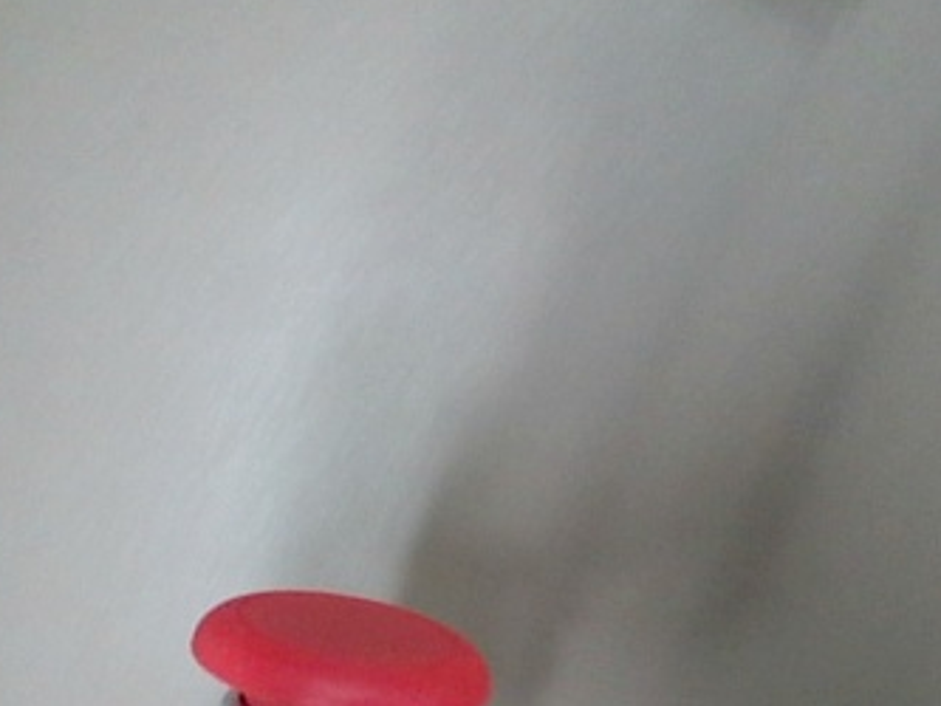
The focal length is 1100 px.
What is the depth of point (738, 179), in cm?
25.5
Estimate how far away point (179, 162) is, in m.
0.262
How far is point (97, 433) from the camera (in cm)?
26.9
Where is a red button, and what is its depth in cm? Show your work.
Location: (337, 673)
Edges: (194, 649), (486, 698)
Size in pixels = √((486 - 194)² + (698 - 649)²) = 296 px
Real size ≈ 3.7 cm
Distance = focal length · real size / size in pixels = 1100 · 3.7 / 296 = 13.8 cm
